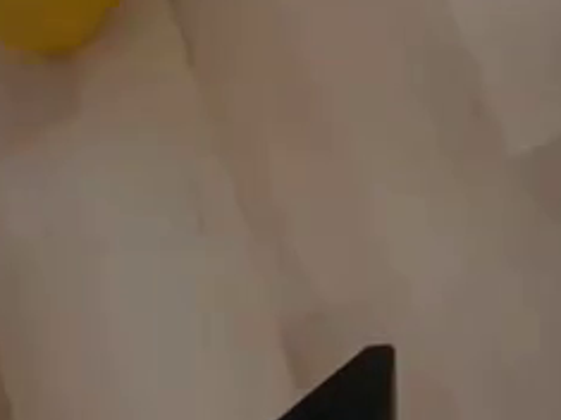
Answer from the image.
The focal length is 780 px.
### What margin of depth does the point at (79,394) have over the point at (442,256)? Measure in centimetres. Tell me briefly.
by 5.0 centimeters

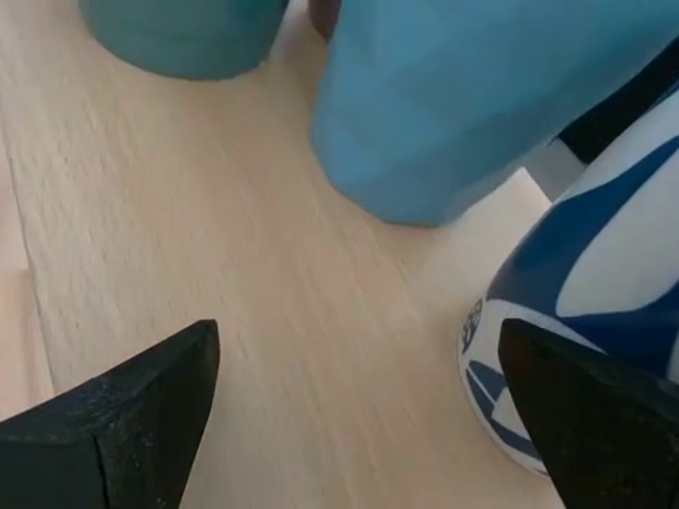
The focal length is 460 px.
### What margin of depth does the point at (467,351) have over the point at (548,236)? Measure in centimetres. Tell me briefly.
by 2.8 centimeters

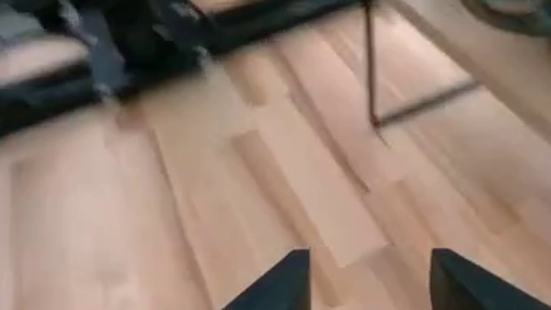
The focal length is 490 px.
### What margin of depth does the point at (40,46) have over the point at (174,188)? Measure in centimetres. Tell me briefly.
by 22.1 centimeters

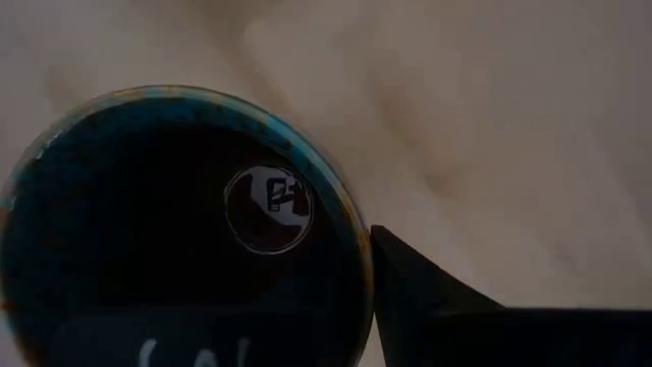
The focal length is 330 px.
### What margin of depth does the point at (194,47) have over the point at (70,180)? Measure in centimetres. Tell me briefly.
by 11.4 centimeters

